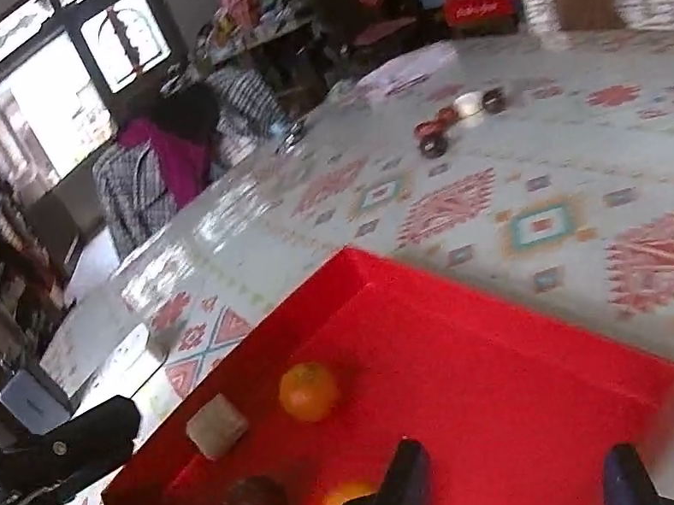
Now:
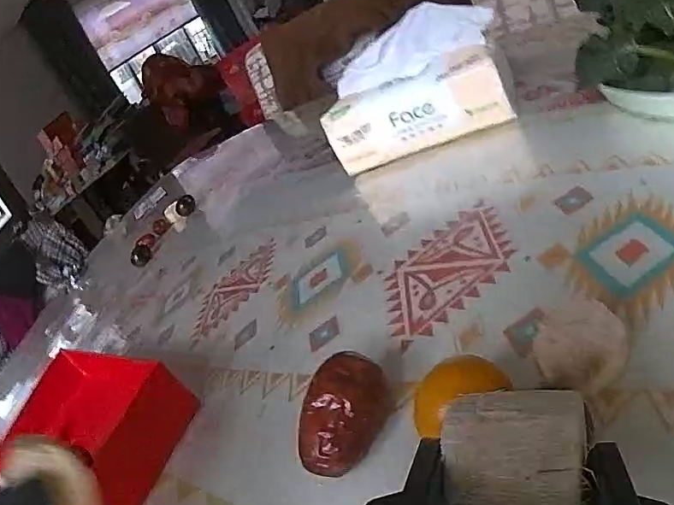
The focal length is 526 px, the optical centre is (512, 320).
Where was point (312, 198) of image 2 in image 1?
out of view
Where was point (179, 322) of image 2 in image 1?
[569, 268]
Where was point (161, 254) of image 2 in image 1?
[462, 151]
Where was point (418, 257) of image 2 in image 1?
out of view
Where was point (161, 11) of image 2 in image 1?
out of view
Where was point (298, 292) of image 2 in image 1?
out of view
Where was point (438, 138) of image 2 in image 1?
out of view
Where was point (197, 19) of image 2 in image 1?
out of view
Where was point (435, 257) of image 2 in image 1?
out of view
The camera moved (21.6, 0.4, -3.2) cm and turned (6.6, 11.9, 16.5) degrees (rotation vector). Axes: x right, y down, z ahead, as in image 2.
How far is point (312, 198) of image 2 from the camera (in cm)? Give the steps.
Match in image 1: out of view, so can't triangulate
Depth ≈ 39.7 cm
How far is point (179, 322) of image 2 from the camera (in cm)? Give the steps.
Match in image 1: (569, 268)
Lens distortion: too large to triangulate
Depth ≈ 34.0 cm
